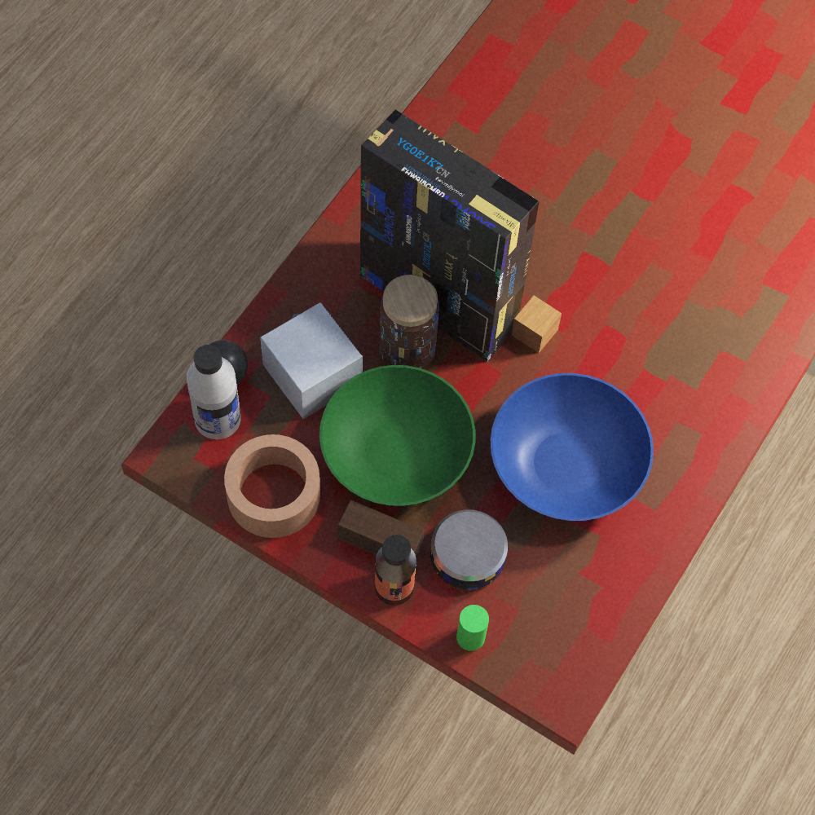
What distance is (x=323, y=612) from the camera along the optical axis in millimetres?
2784

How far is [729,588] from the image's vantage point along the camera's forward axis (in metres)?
2.823

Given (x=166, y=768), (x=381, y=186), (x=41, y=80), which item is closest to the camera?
(x=381, y=186)

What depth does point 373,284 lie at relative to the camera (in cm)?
203.4

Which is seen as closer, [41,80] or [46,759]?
[46,759]

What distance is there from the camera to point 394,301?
1.883 metres

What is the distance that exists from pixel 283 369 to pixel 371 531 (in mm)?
215

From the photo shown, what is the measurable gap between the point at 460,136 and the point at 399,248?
282 mm

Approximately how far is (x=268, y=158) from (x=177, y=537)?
78.5cm

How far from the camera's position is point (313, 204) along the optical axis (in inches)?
123.72

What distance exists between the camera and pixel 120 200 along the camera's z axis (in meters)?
3.135

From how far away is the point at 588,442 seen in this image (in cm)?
194.5

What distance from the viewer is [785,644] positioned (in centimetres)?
278.2

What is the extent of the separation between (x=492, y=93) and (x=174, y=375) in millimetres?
1020

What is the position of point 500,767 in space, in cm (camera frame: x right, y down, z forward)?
(14.9, 57.3, 267.6)

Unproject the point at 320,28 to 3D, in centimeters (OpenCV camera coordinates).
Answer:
(-17.2, -75.0, 332.8)

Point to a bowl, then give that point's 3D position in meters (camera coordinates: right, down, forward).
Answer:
(397, 435), at (-0.012, 0.033, 1.942)

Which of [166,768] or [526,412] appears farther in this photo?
[166,768]
